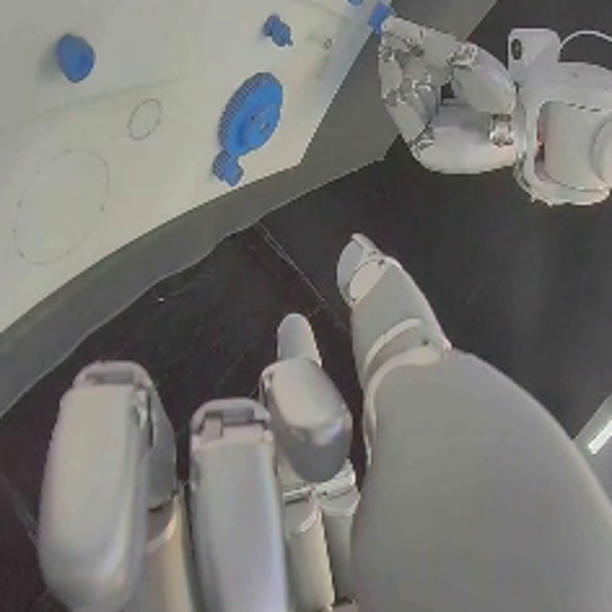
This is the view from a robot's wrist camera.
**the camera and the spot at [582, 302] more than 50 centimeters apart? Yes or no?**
Yes

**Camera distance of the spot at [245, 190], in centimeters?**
Approximately 39.5 centimeters

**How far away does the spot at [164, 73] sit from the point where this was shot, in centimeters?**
Approximately 17.8 centimeters

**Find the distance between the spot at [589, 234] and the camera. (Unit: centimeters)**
Approximately 92.2 centimeters

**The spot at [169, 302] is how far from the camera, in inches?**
Approximately 33.9 inches

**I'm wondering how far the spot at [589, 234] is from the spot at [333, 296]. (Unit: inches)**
Approximately 34.9 inches

